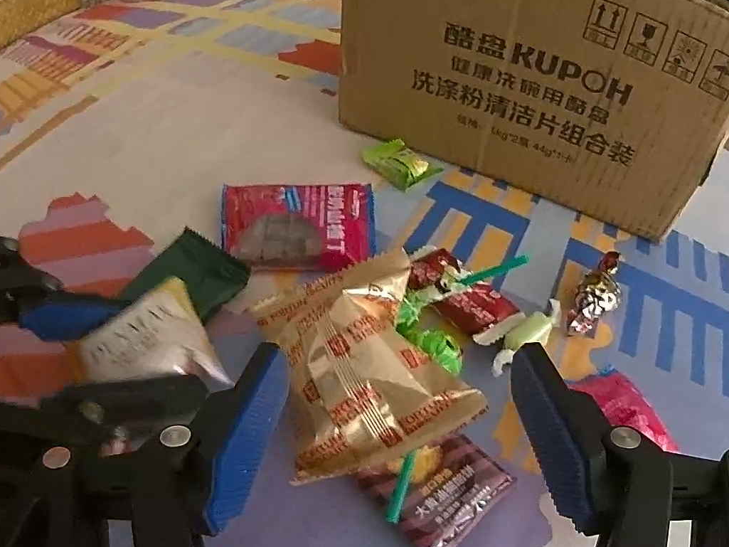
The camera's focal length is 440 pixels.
From the image, estimate how long the red packet @ (297, 222) really is. In centimeters, please.
=> 7.9 centimetres
Does the open cardboard box @ (535, 70) or the brown packet @ (446, 496) sit farther from the camera?
=> the open cardboard box
What's the straight distance from the lime packet @ (400, 162) over to the red packet @ (297, 222) (centimeters)?
=> 7.6 centimetres
Which is farther away in this picture, the tan snack bag @ (372, 368) or the dark green packet @ (194, 272)?
=> the dark green packet
Nearer to camera: the patterned tablecloth @ (144, 112), or the lime packet @ (400, 162)?
=> the lime packet
